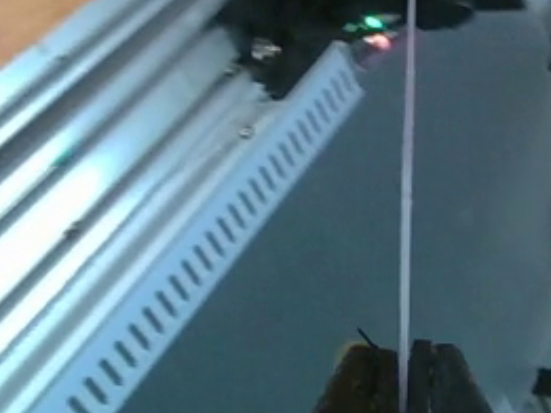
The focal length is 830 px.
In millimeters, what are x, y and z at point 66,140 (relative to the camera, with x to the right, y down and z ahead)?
(-98, -33, 411)

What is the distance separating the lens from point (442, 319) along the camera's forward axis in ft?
2.188

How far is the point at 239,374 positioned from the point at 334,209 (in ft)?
0.408

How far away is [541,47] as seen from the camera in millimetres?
784

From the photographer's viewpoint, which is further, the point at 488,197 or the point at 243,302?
the point at 488,197

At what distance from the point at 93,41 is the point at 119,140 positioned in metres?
0.051

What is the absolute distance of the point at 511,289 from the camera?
0.755 meters

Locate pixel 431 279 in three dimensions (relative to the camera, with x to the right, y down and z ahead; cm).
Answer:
(12.4, 5.7, 65.4)

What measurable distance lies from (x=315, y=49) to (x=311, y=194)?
0.309 ft

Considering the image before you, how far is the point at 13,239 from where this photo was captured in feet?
1.299

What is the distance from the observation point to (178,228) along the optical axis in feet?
1.521

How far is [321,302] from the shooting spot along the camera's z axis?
55.5 centimetres

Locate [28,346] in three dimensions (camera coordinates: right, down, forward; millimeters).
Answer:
(-110, 62, 405)

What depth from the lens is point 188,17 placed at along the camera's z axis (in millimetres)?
459

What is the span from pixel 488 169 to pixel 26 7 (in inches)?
17.64

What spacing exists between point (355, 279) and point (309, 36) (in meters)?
0.174

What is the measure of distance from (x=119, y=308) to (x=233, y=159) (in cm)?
10.7

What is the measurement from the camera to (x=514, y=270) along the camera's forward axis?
75.7 cm

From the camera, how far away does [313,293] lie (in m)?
0.549
